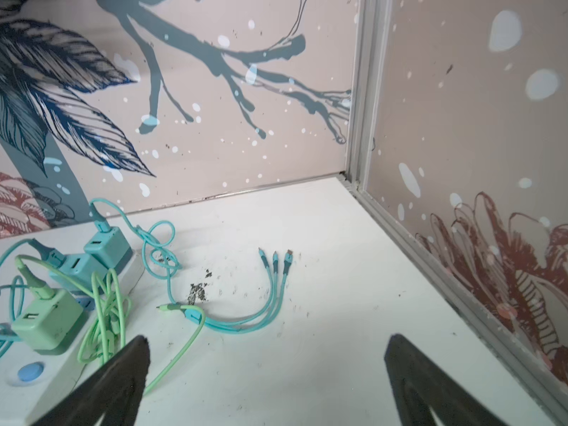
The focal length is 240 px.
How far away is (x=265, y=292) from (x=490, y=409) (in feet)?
0.712

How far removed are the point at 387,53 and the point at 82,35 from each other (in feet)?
1.581

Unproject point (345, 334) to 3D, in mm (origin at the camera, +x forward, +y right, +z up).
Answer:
(253, 62, -117)

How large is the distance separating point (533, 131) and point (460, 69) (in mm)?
104

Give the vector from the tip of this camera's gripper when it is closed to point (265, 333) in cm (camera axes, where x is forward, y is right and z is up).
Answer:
(16.3, -1.3, -7.1)

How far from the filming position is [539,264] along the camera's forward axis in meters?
0.253

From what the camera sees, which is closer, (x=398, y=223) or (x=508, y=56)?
(x=508, y=56)

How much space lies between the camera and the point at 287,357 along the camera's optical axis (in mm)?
237

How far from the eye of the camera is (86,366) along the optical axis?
236 millimetres

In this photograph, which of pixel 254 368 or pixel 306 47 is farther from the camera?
pixel 306 47

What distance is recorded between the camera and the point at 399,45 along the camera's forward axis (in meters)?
0.373

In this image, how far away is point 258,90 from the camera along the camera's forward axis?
17.32 inches

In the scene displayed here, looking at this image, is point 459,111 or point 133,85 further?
point 133,85

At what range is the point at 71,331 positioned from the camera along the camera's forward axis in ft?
0.745

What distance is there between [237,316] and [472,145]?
1.089 ft

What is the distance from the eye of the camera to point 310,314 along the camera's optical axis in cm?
27.2

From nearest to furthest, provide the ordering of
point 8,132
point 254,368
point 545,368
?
1. point 254,368
2. point 545,368
3. point 8,132

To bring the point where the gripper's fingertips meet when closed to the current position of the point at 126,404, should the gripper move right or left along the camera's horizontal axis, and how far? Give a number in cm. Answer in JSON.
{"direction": "left", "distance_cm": 4.6}

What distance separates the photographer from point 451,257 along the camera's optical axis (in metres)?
0.358

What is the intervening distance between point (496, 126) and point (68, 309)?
47.0 centimetres

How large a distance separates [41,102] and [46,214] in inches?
8.12

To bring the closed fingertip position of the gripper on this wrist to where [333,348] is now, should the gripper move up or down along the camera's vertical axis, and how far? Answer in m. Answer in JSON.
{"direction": "down", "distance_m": 0.077}

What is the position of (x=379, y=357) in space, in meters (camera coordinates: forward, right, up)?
(0.235, 0.089, -0.129)

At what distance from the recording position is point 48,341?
0.676 feet

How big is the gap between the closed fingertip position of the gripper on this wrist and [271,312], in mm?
189

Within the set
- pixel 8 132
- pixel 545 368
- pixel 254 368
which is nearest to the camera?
pixel 254 368

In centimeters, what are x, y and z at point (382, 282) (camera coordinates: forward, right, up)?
(30.2, 11.9, -7.9)
